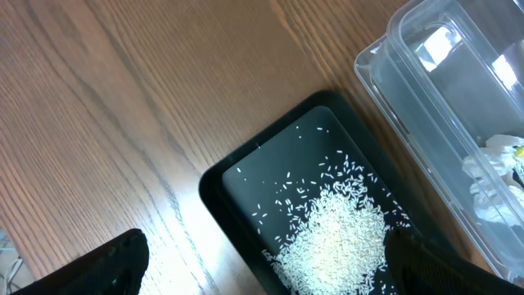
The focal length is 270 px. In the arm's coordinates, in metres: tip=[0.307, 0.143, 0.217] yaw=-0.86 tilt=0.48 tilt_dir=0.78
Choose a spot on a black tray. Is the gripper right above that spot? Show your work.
Black tray: at (242, 183)
Spot straight below the gripper: (269, 181)
Error right in the image ≈ -0.032 m
Error up in the image ≈ -0.003 m
Image right, in the arm's axes = (cos(yaw), sin(yaw)) = (cos(-0.86), sin(-0.86)) = (0.652, -0.758)
Image up, in the arm's axes = (-sin(yaw), cos(yaw)) = (0.758, 0.652)
Move = error right × image right + error up × image up = -0.032 × (0.652, -0.758) + (-0.003) × (0.758, 0.652) = (-0.023, 0.022) m
New position = tip + move = (0.307, 0.143) + (-0.023, 0.022) = (0.284, 0.165) m
Distance to move = √((-0.023)² + 0.022²) = 0.032 m
Lined up (within 0.02 m)? 0.032 ≥ 0.02, so no
